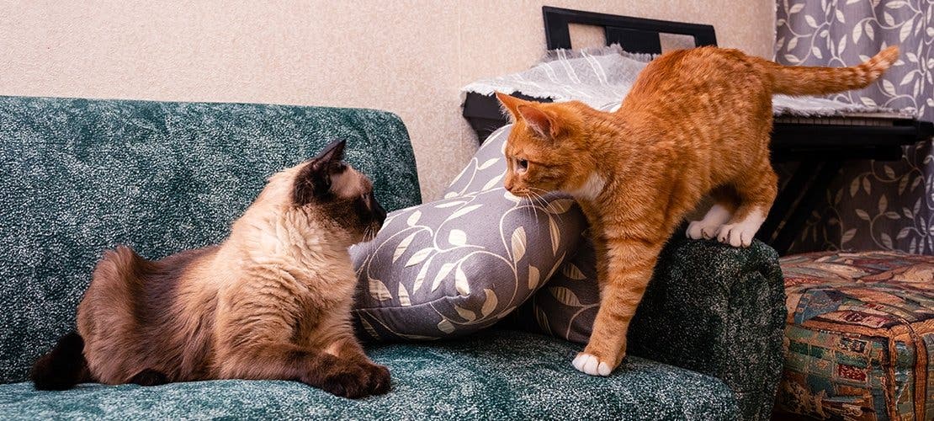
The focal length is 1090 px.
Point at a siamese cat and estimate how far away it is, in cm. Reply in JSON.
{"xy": [238, 298], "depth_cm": 136.1}
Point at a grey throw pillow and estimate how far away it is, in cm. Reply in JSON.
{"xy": [463, 255], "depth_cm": 139.3}
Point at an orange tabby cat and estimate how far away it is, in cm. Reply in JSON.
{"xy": [662, 165], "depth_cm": 145.5}
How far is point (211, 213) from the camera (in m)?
1.62
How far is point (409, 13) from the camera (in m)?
2.14
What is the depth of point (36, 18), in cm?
171.8
